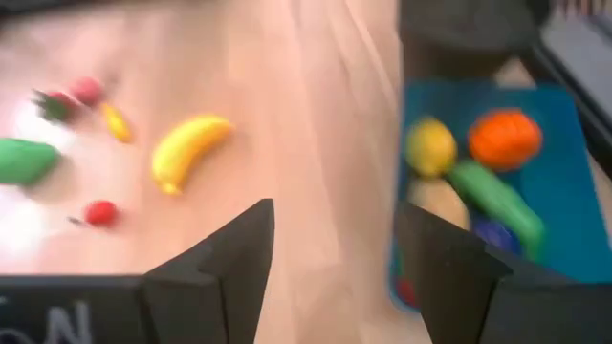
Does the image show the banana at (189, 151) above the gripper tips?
Yes.
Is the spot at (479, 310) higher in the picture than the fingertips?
No.
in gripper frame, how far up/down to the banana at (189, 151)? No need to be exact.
4cm down.
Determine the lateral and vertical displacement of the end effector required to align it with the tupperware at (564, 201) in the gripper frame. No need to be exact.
18cm to the right, 4cm down.
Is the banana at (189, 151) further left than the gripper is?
Yes.
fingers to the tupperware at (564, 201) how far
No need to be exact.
About 21cm.
